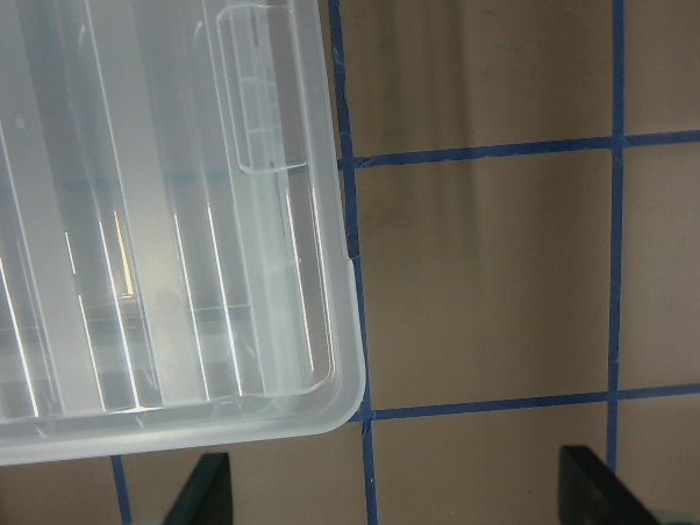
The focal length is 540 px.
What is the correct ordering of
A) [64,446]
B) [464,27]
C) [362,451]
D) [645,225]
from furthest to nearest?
[362,451]
[645,225]
[464,27]
[64,446]

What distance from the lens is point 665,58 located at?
460 millimetres

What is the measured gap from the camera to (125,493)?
1.748 ft

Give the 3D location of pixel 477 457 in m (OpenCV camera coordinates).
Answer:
(0.125, 0.191, 0.529)

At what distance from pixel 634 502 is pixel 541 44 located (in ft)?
1.405

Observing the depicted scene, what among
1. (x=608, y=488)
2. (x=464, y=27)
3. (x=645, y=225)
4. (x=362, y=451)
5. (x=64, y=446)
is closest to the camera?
(x=608, y=488)

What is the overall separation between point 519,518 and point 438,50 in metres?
0.456

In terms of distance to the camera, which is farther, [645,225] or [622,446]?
[622,446]

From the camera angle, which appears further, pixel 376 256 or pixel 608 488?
pixel 376 256

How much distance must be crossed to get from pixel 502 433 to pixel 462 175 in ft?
0.829

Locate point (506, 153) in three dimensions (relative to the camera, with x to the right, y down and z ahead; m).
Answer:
(0.137, -0.095, 0.475)

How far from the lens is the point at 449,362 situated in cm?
51.1

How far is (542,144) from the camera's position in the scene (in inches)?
18.63

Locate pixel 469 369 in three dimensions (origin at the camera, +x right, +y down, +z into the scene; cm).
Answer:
(11.3, 10.2, 51.2)

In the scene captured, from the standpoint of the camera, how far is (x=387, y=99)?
0.465 meters

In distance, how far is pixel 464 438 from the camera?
1.722 ft

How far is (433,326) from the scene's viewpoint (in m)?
0.504

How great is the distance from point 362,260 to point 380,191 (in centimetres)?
6.5

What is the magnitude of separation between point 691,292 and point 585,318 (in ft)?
0.329

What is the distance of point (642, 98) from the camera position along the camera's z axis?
46.6 centimetres

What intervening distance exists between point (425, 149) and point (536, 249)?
0.137 metres

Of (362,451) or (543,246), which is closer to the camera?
(543,246)

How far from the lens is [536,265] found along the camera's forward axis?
1.619ft
